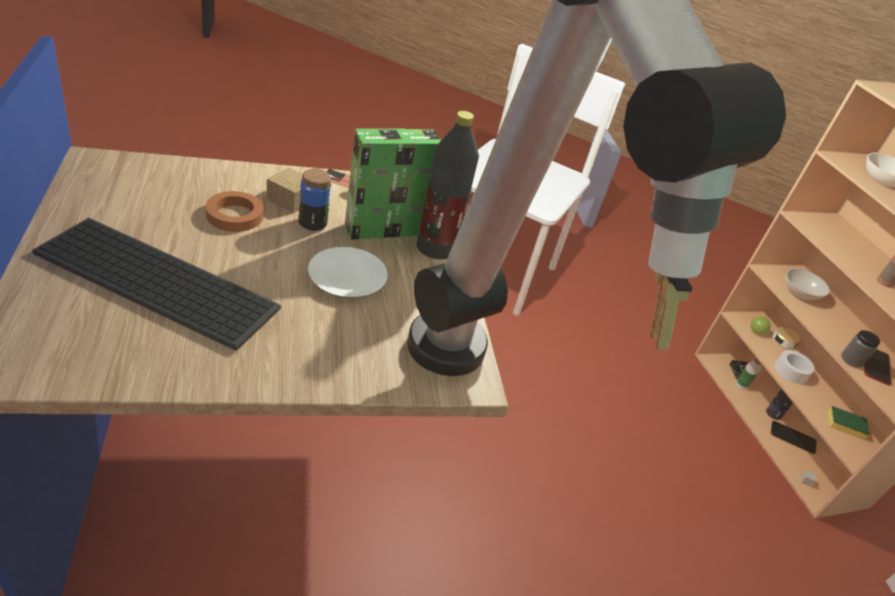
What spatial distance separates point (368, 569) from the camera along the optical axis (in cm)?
181.1

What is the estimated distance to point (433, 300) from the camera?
44.79 inches

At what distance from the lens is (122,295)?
1203mm

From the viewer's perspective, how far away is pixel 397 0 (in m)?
4.18

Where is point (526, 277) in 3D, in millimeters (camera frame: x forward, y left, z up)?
(2600, -296, 79)

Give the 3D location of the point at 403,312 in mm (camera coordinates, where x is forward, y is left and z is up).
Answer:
(1314, 84, -27)

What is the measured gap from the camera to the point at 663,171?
27.55 inches

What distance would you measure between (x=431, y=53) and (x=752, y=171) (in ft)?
6.55

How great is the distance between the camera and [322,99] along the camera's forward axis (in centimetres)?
381.7

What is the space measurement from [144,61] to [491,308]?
3375mm

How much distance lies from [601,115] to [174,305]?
6.053ft

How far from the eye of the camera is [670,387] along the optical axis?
8.409 ft

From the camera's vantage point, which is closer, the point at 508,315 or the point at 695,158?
the point at 695,158

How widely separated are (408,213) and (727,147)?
0.87m

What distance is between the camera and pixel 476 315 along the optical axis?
1149 mm

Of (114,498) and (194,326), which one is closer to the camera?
(194,326)

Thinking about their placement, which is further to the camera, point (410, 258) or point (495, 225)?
point (410, 258)

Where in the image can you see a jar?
(314,199)
